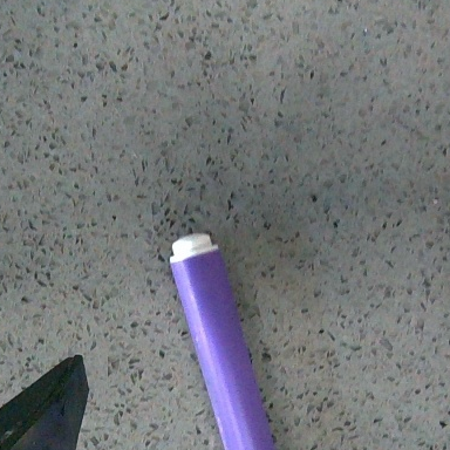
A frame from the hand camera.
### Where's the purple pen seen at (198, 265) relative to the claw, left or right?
left

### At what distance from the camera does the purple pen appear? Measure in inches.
about 5.3 in

